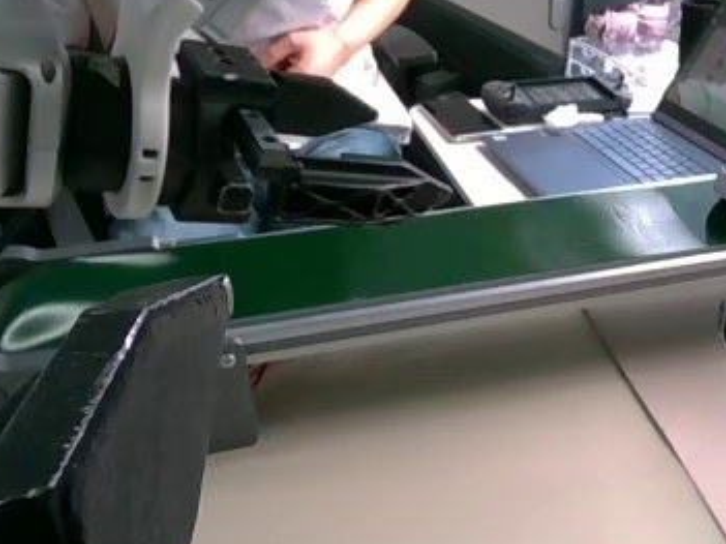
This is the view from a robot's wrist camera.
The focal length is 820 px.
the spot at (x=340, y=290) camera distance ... 36 centimetres
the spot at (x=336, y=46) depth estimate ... 92 centimetres
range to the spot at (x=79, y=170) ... 30 centimetres
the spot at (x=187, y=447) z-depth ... 9 centimetres
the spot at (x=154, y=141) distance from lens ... 29 centimetres
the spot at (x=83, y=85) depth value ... 28 centimetres
